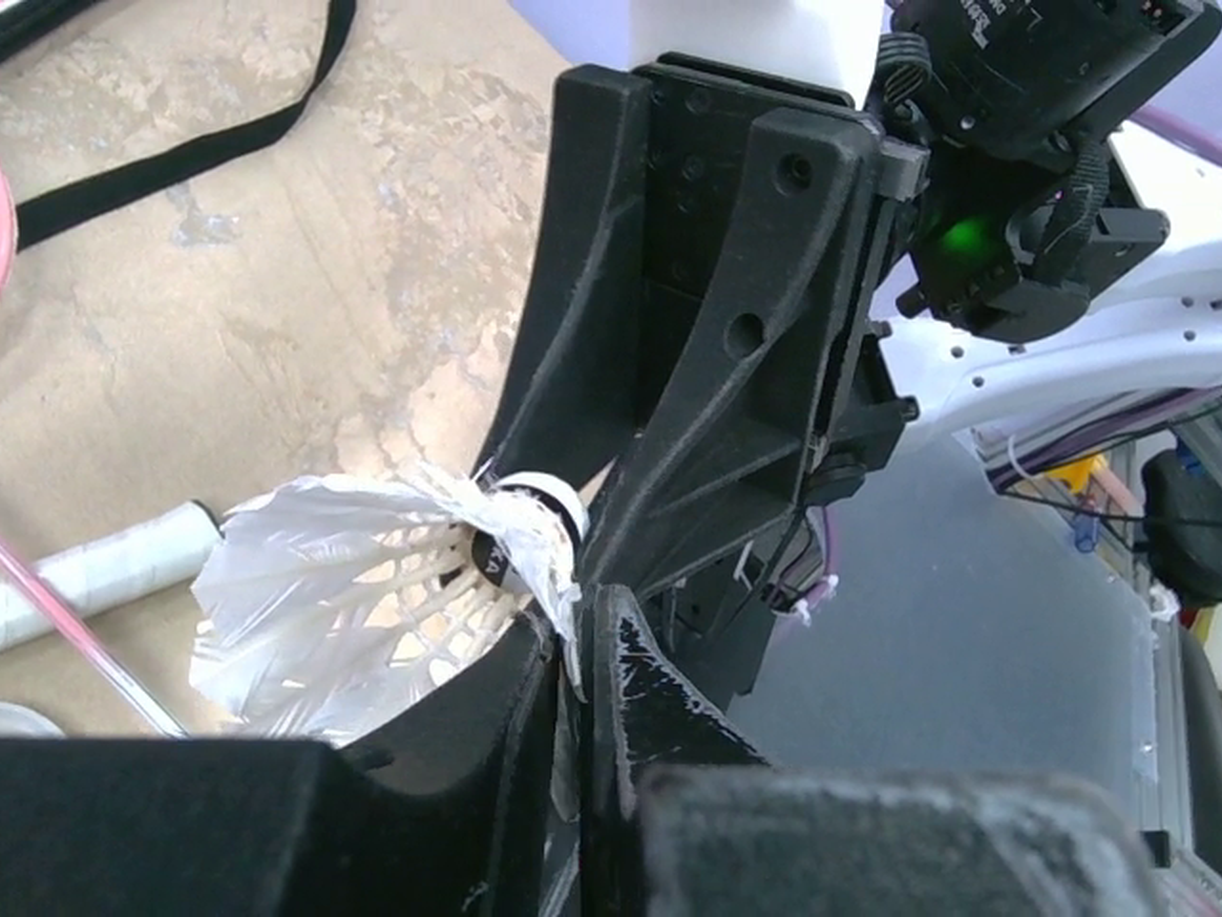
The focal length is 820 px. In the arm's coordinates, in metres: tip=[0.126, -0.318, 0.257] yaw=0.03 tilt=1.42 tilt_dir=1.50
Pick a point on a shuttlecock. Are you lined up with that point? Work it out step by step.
Shuttlecock: at (369, 577)
Spot straight below the gripper: (272, 804)
Error right in the picture ≈ -0.035 m (measured parallel to the ground, though from here the point appears right of the landing spot)
Error up in the picture ≈ 0.005 m
Picture right, in the arm's axes = (cos(yaw), sin(yaw)) = (cos(0.03), sin(0.03)) = (1.000, 0.030)
Picture up, in the arm's axes = (-sin(yaw), cos(yaw)) = (-0.030, 1.000)
Move = error right × picture right + error up × picture up = -0.035 × (1.000, 0.030) + 0.005 × (-0.030, 1.000) = (-0.035, 0.004) m
Goal = tip + move = (0.126, -0.318) + (-0.035, 0.004) = (0.091, -0.314) m
Distance to move = √((-0.035)² + 0.004²) = 0.035 m
Lined up (within 0.02 m)? 0.035 ≥ 0.02, so no
